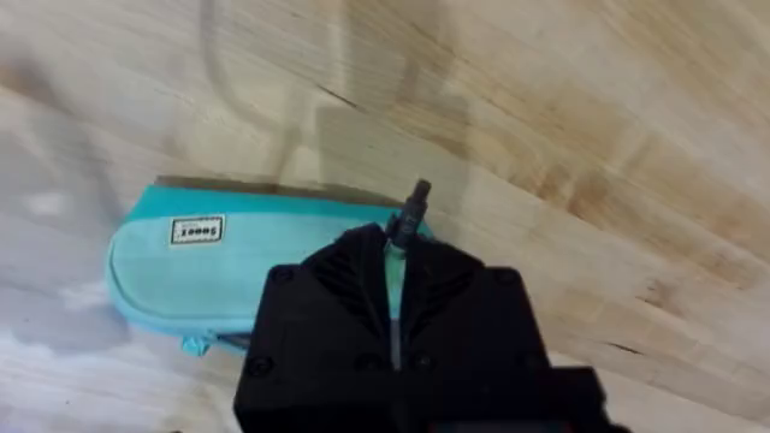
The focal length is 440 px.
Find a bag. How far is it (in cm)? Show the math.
Position in the image: (223, 267)
Edges: (243, 349), (256, 193)
Size in the image = √((256 − 243)² + (349 − 193)²) = 157 px
Real size ≈ 10.4 cm
Depth = focal length × real size / size in the image = 440 × 10.4 / 157 = 29.1 cm
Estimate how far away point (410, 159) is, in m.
0.336
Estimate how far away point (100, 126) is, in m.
0.293
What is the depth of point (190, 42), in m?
0.276
